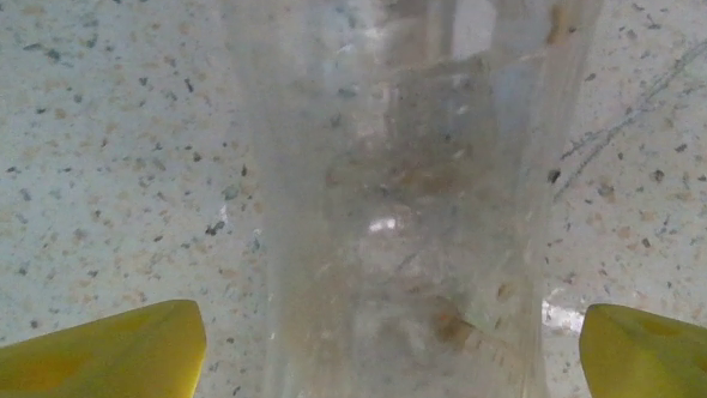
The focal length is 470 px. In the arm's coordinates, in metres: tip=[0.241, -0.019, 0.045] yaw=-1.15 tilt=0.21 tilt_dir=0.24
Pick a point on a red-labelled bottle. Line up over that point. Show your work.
Red-labelled bottle: pixel (408, 169)
Spot straight below the gripper: (386, 252)
Error right in the image ≈ 0.005 m
Error up in the image ≈ 0.023 m
Image right, in the arm's axes = (cos(yaw), sin(yaw)) = (cos(-1.15), sin(-1.15)) = (0.408, -0.913)
Image up, in the arm's axes = (-sin(yaw), cos(yaw)) = (0.913, 0.408)
Move = error right × image right + error up × image up = 0.005 × (0.408, -0.913) + 0.023 × (0.913, 0.408) = (0.023, 0.005) m
Goal = tip + move = (0.241, -0.019) + (0.023, 0.005) = (0.264, -0.014) m
Length of the move = √(0.023² + 0.005²) = 0.024 m
Already lined up (within 0.02 m)? 0.024 ≥ 0.02, so no
